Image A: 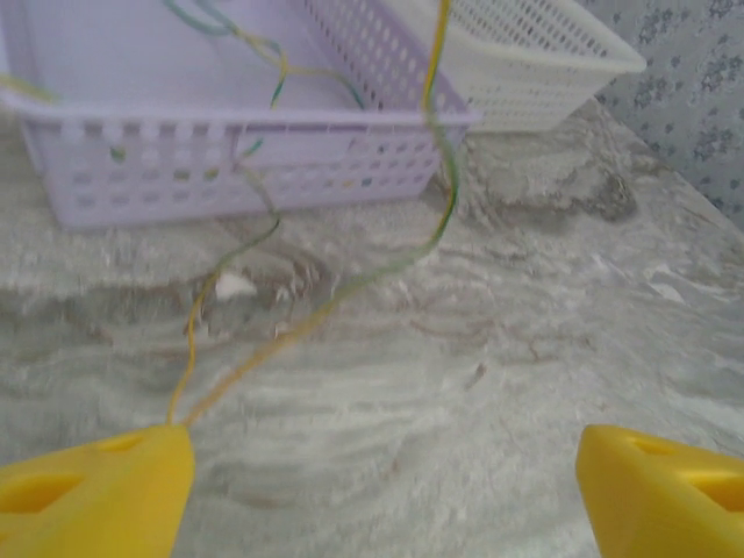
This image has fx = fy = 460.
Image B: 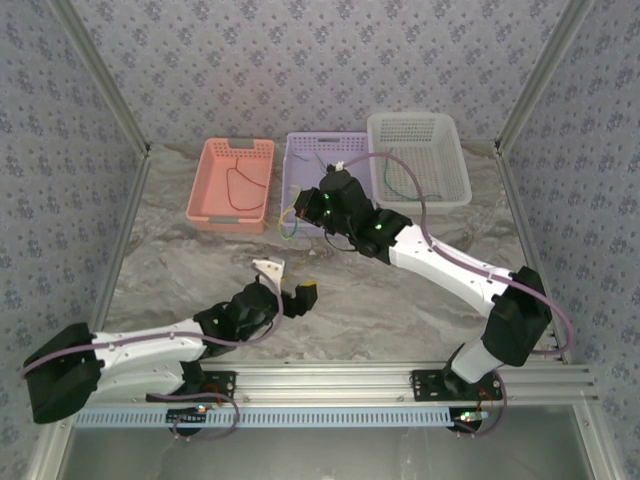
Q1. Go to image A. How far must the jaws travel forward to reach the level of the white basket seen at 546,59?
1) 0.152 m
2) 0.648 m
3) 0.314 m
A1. 3

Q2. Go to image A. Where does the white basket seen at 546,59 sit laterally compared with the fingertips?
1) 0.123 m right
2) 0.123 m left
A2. 1

